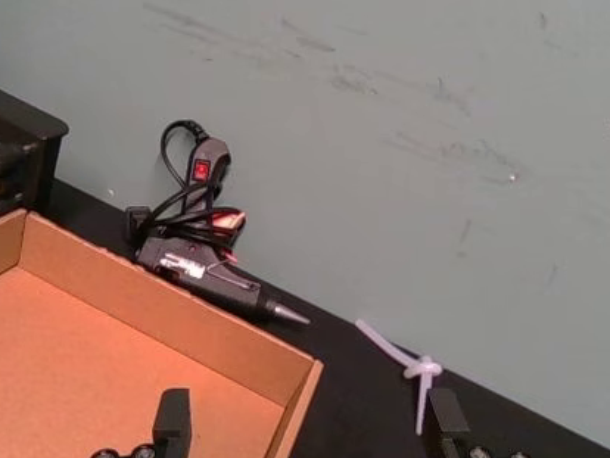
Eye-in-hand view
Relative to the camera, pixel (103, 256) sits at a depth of 33.4 centimetres.
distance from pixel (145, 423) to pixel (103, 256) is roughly 10.1 centimetres
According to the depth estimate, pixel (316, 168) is 40.2 centimetres from the camera.
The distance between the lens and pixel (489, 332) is 41.1 centimetres.
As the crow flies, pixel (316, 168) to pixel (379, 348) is 13.7 centimetres.
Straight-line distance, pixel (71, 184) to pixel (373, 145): 25.0 centimetres.
